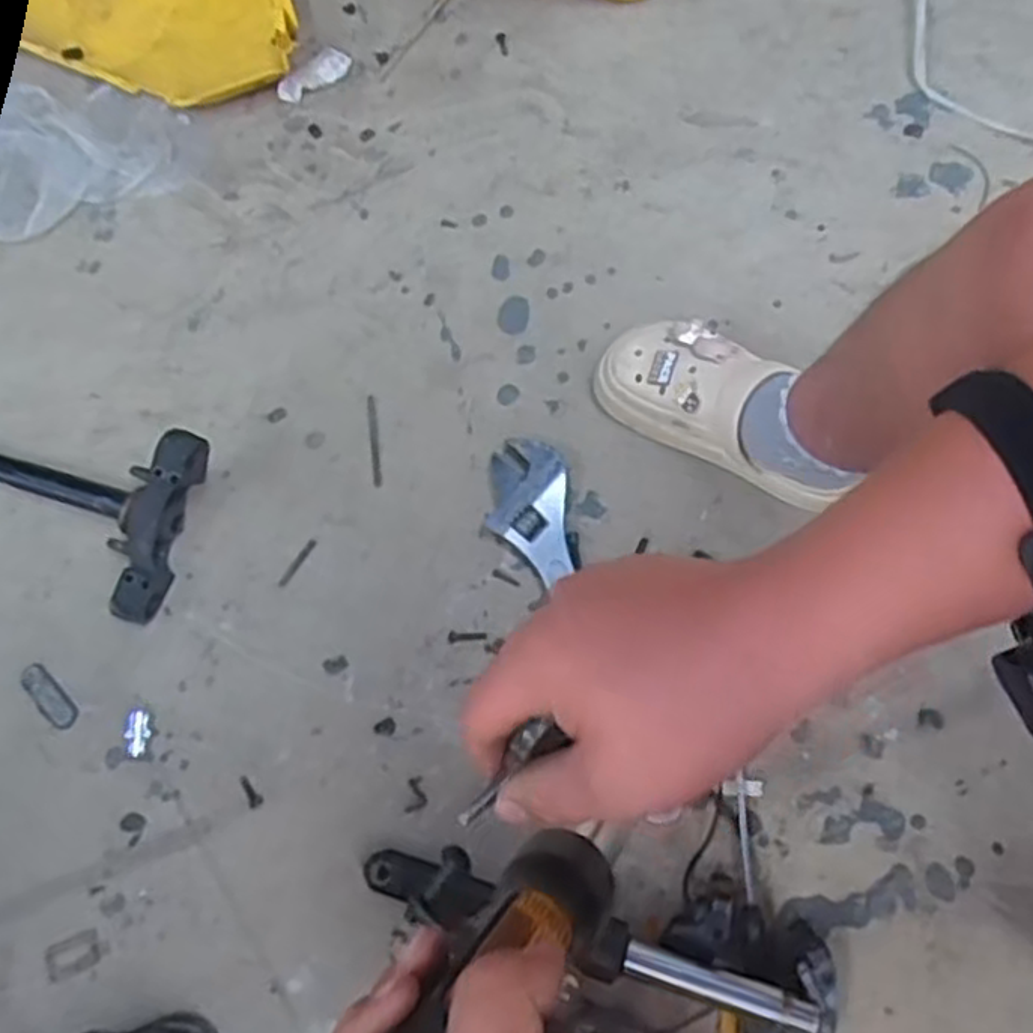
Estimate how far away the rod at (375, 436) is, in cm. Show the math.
Edge pixels: (370, 395), (379, 488)
Real span ~ 9.2 cm
Apparent span = sqrt((379 - 370)**2 + (488 - 395)**2) = 93 px
Focal length ~ 940 px
Distance = focal length * real span / apparent span = 940 * 9.2 / 93 = 93.0 cm
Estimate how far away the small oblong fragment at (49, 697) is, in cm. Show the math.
Edge pixels: (26, 667), (71, 727)
Real span ~ 6.8 cm
Apparent span = sqrt((71 - 26)**2 + (727 - 667)**2) = 75 px
Distance = focal length * real span / apparent span = 940 * 6.8 / 75 = 85.2 cm
